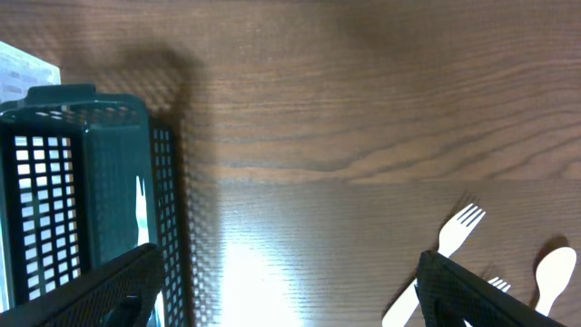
approach-axis distance from the gripper tips to the spoon ... 161 mm
L/R offset from the fingertips to the black basket at (87,153) ... left by 217 mm
the black basket at (87,153) approach depth from the jaw tips ... 218 mm
the spoon L/R of the gripper ... right
